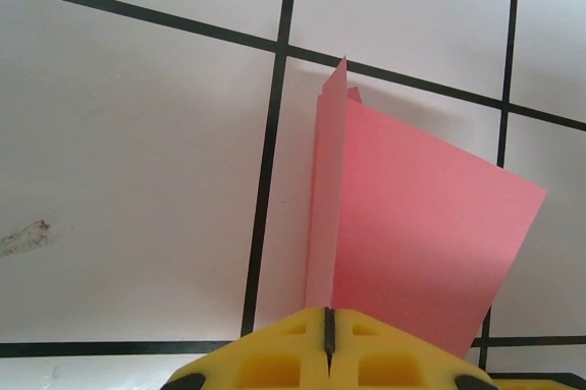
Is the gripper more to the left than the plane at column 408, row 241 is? Yes
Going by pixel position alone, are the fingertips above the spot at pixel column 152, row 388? Yes
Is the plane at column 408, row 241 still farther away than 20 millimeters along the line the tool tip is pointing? Yes
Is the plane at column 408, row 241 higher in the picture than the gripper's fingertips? Yes
